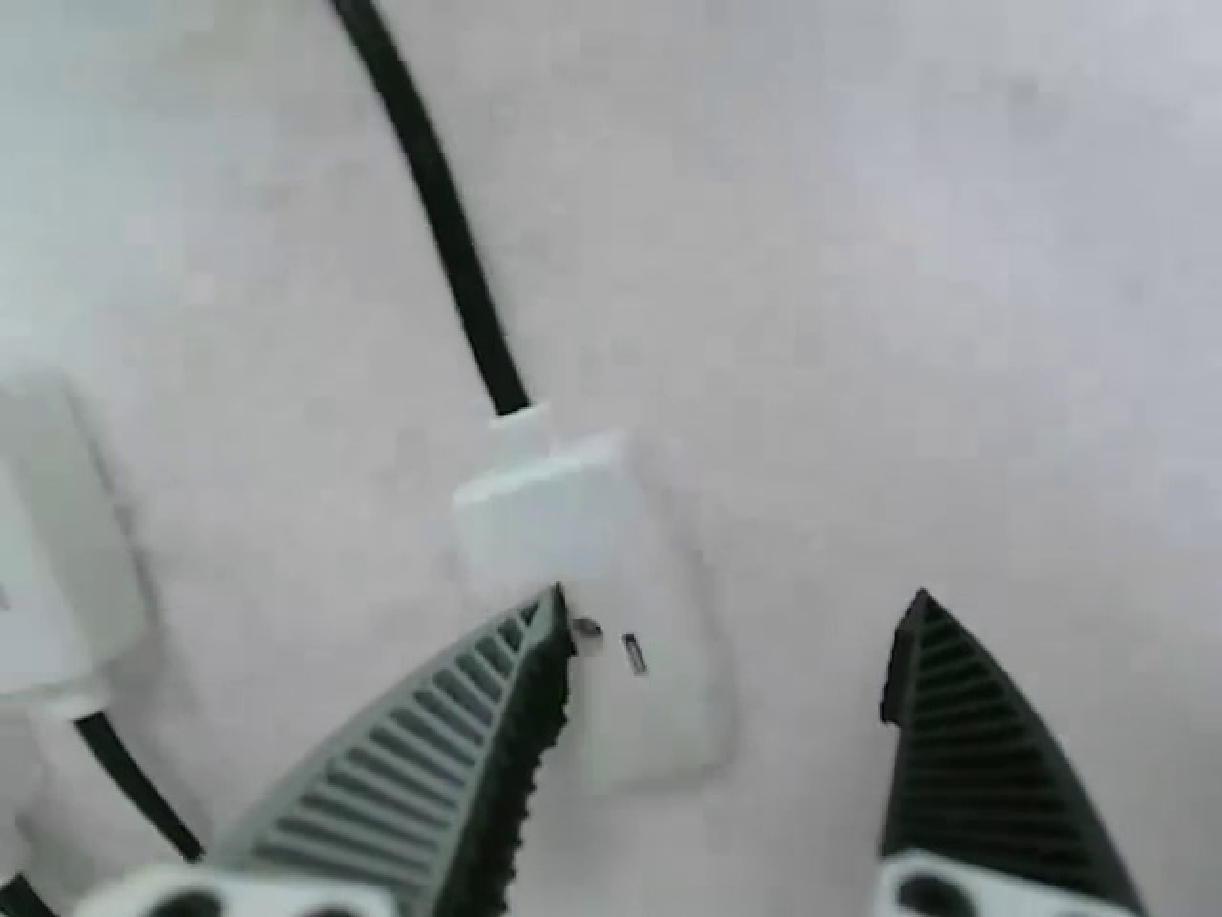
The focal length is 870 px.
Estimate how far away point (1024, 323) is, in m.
0.122
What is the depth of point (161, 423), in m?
0.135
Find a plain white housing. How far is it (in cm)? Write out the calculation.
Position in the image: (73, 612)
Edges: (73, 409), (73, 715)
Size in pixels = 715 - 409 = 306 px
Actual size: about 5.0 cm
Depth = focal length * actual size / size in pixels = 870 * 5.0 / 306 = 14.2 cm
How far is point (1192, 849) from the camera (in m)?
0.151
